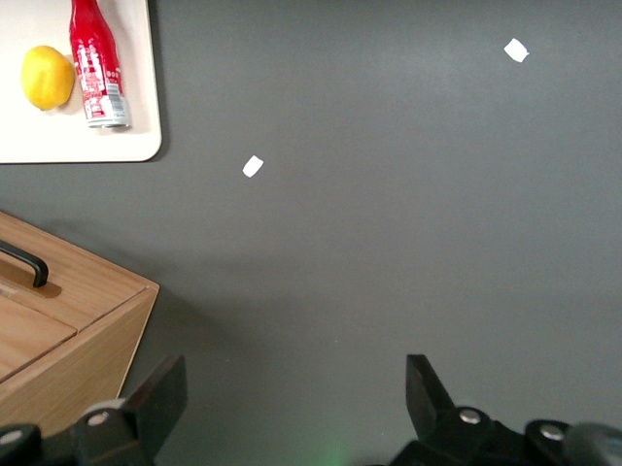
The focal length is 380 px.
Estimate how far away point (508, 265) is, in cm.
53.6
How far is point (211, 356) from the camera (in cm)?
60.2
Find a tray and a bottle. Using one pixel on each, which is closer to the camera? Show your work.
Tray: at (52, 136), depth ≈ 53.7 cm
Bottle: at (93, 48), depth ≈ 47.1 cm
Depths: 47.1 < 53.7
Closer: bottle
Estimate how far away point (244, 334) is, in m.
0.589
